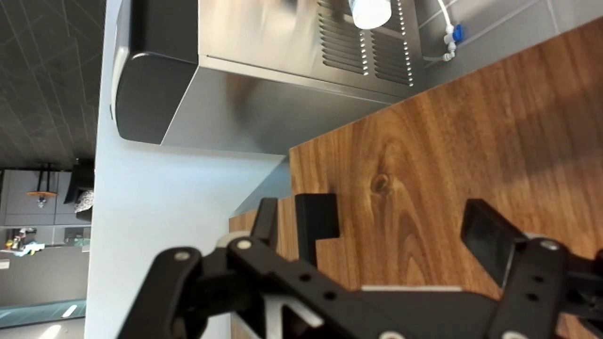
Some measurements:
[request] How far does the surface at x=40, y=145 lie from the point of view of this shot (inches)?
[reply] 161.6
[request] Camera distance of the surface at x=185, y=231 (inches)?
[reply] 33.4
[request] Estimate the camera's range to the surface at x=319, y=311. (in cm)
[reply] 7.9
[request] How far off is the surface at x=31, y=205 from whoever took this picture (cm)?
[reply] 478.1
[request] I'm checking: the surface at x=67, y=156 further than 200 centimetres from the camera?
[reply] Yep
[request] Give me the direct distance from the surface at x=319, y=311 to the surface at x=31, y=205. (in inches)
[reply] 237.8
